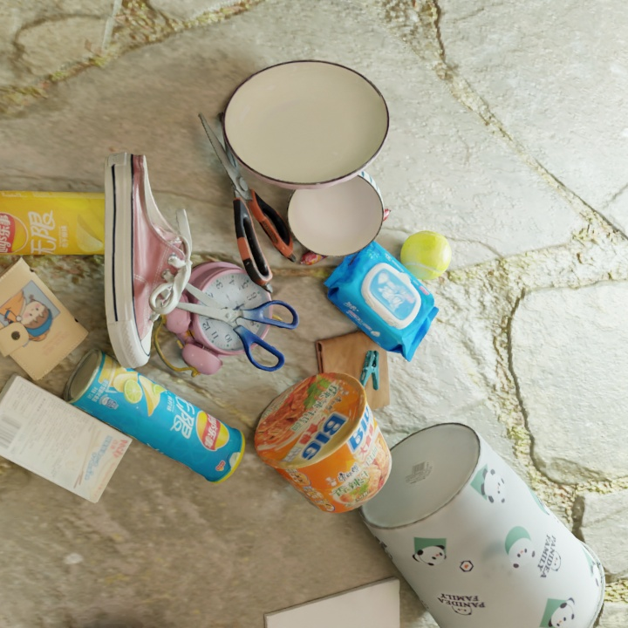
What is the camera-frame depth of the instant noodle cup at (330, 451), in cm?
98.2
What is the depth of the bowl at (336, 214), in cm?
98.6
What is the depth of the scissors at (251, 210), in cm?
94.5
